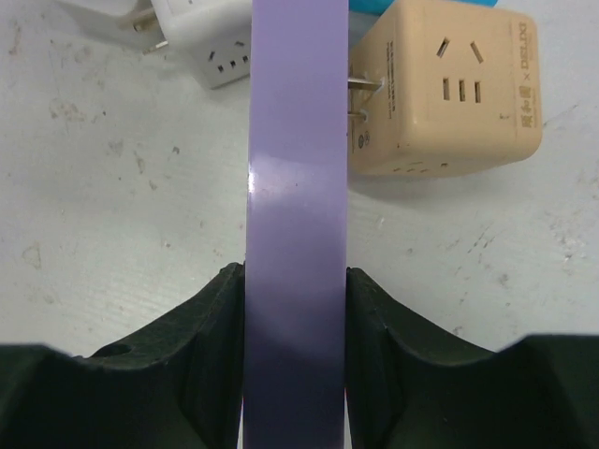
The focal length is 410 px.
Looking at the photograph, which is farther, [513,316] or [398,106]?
[513,316]

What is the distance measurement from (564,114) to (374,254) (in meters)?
0.122

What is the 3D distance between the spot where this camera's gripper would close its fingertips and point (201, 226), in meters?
0.081

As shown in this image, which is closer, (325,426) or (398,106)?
(325,426)

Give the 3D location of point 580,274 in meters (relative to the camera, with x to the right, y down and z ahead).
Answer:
(0.141, 0.025, 0.200)

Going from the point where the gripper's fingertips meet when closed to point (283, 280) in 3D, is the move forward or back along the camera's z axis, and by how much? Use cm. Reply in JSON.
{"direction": "back", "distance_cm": 2.8}

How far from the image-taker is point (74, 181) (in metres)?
0.217

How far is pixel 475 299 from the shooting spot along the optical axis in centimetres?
20.2

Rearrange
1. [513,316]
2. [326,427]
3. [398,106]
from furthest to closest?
[513,316]
[398,106]
[326,427]

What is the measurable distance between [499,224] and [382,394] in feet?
0.525

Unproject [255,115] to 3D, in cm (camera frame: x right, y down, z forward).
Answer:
(-1.3, -3.4, 12.5)

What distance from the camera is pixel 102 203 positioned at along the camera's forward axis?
0.216 meters

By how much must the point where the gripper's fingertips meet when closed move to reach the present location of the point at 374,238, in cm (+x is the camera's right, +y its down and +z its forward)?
(4.0, -1.1, 5.8)

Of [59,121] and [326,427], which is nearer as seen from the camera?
[326,427]

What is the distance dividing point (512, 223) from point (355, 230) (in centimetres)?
7.9

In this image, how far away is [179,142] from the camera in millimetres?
216

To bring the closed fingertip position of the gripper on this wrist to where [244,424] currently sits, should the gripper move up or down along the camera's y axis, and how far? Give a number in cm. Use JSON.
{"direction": "down", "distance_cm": 4.0}

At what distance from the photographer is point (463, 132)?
0.463 ft

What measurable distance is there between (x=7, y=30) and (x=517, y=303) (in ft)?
1.017

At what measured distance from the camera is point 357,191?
0.209 m

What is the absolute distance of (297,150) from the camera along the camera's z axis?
124 millimetres

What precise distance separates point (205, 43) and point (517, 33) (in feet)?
0.388

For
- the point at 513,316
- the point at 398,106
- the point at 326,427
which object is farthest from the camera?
the point at 513,316

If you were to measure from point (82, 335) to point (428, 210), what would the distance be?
19.1 cm

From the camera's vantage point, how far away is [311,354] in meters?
0.119

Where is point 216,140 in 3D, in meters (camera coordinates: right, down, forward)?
(-0.044, -0.044, 0.214)

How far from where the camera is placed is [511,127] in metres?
0.142
